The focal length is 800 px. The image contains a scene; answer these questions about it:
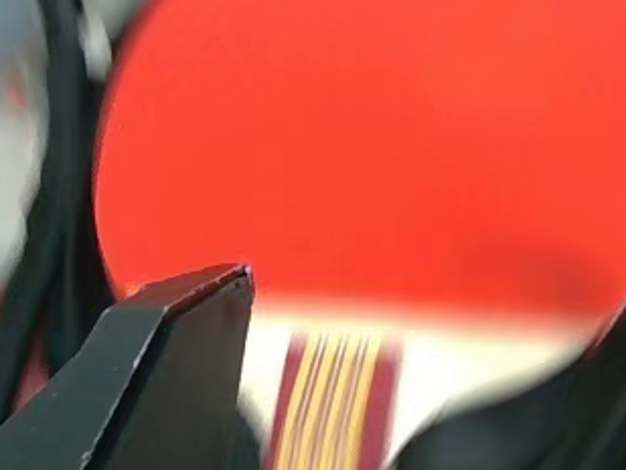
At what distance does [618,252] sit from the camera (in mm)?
170

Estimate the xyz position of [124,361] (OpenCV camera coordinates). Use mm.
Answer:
(-16, 11, 72)

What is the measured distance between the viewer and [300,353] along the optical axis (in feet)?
0.607

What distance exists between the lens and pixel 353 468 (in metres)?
0.173

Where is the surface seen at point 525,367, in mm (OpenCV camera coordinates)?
(46, 29, 171)

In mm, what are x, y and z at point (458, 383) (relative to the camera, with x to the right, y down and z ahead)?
(32, 33, 174)

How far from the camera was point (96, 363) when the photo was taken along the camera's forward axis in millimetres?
72

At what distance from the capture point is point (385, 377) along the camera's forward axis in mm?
179

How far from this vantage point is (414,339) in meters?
0.179

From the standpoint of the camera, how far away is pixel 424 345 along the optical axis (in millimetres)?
178

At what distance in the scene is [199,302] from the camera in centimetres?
8.5

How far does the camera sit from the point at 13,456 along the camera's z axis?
65 millimetres
